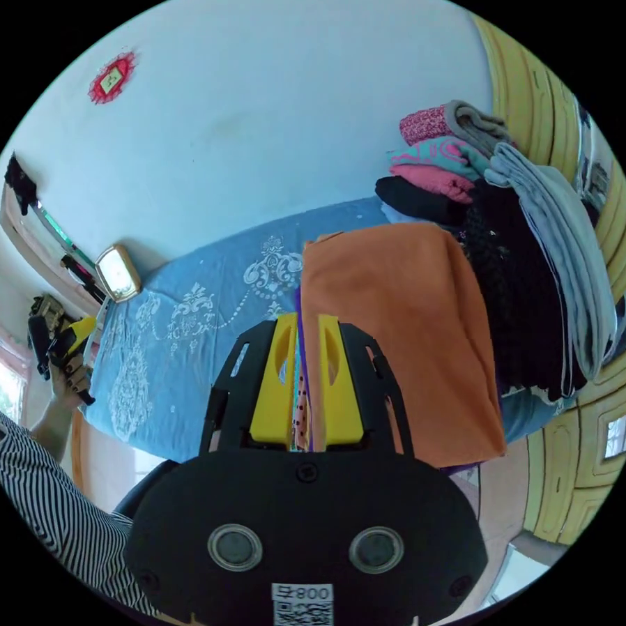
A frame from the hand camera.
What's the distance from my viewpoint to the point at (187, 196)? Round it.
86 centimetres
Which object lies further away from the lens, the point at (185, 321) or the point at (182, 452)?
The point at (185, 321)
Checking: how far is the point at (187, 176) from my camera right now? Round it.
76 centimetres
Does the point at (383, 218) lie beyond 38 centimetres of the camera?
Yes
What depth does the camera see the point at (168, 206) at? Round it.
88 centimetres
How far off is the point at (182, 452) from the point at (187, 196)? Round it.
124 centimetres
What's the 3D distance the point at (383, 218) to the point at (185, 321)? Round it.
108 centimetres
